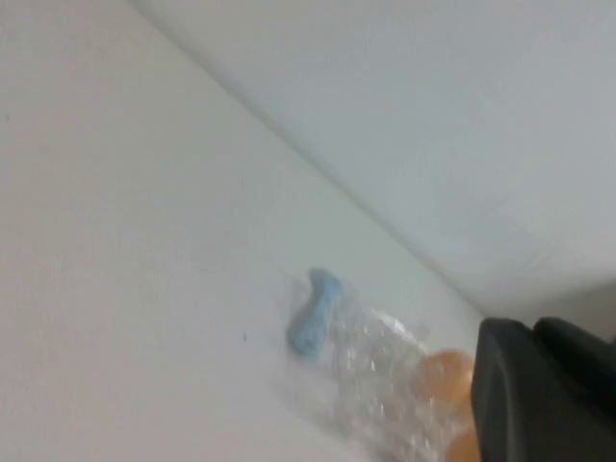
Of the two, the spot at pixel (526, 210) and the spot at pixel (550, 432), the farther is the spot at pixel (526, 210).
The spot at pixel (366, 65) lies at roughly 28.9 inches from the camera.
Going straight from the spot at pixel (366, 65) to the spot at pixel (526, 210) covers 12.2 inches.
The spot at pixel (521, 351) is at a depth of 3.8 inches.
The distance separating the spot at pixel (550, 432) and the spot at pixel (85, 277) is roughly 11.8 inches.
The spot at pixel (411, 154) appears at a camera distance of 31.3 inches.
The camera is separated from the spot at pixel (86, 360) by 11.4 inches.
